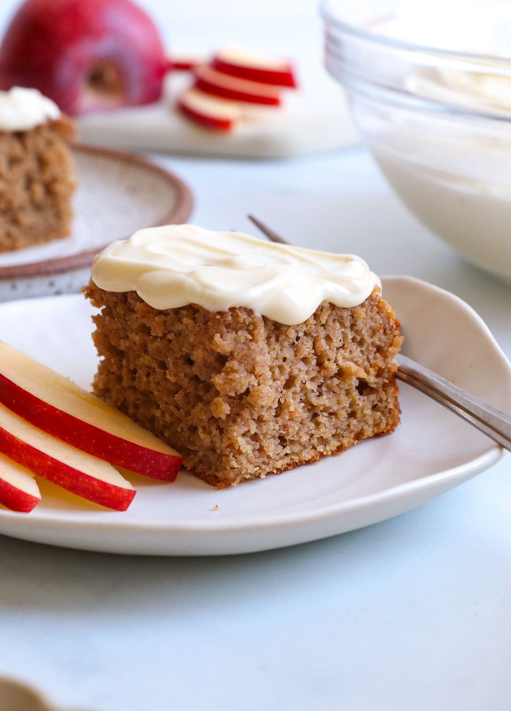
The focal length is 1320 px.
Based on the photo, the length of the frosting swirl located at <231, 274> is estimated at 7.4 cm.
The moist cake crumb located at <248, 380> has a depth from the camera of 33.5 cm.
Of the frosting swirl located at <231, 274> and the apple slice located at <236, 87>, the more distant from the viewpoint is the apple slice.
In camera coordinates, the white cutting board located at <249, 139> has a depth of 59.1 cm.
